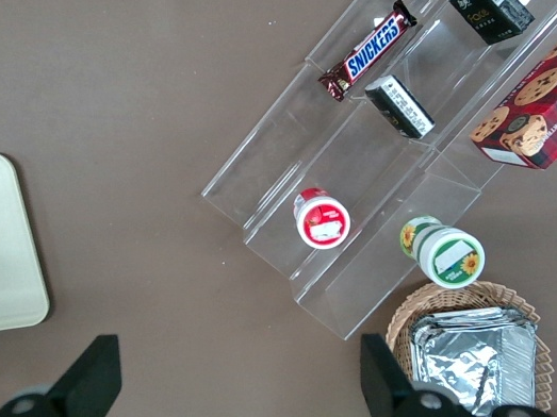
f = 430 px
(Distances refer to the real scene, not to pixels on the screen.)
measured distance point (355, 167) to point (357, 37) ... 6.8 inches
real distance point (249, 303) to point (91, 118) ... 13.5 inches
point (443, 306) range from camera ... 24.7 inches
